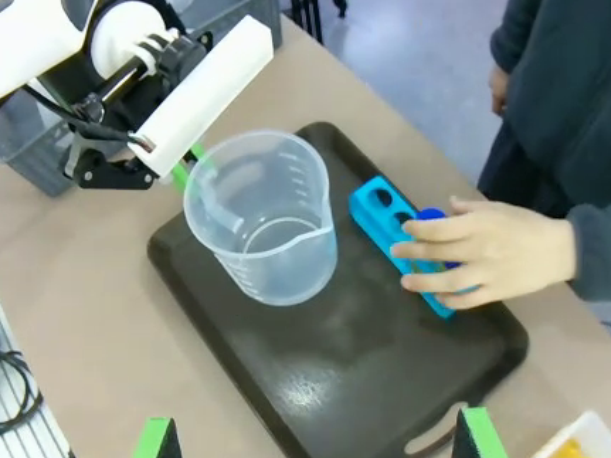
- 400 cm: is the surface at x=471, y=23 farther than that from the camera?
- No.
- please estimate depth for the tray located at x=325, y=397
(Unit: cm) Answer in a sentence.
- The image puts the tray located at x=325, y=397 at a depth of 54.0 cm.
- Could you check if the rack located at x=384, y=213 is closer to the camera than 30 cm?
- No.
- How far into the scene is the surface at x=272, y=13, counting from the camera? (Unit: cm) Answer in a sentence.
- The surface at x=272, y=13 has a depth from the camera of 69.2 cm.
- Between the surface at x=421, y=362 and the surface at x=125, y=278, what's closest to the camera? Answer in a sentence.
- The nearer to the camera, of the surface at x=421, y=362 and the surface at x=125, y=278, is the surface at x=421, y=362.
